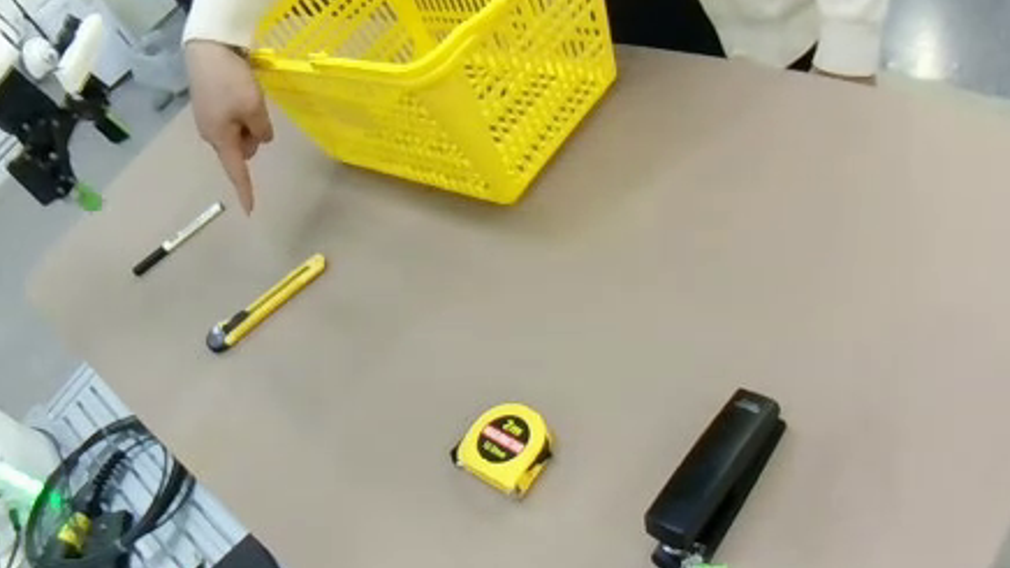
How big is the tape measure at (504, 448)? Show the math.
Real size: about 6.0 cm
Edge pixels: (484, 480), (531, 409)
Apparent size = sqrt((531 - 484)^2 + (480 - 409)^2) = 85 px
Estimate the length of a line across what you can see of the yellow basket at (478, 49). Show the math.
Real size: about 32.5 cm
Edge pixels: (259, 73), (607, 38)
Apparent size = sqrt((607 - 259)^2 + (73 - 38)^2) = 350 px
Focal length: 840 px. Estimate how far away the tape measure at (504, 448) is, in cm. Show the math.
Depth = focal length * real size / apparent size = 840 * 6.0 / 85 = 59.3 cm
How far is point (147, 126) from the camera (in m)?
3.690
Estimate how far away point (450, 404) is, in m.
0.643
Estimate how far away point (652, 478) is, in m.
0.528
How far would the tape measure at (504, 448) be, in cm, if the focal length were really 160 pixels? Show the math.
Depth = focal length * real size / apparent size = 160 * 6.0 / 85 = 11.3 cm
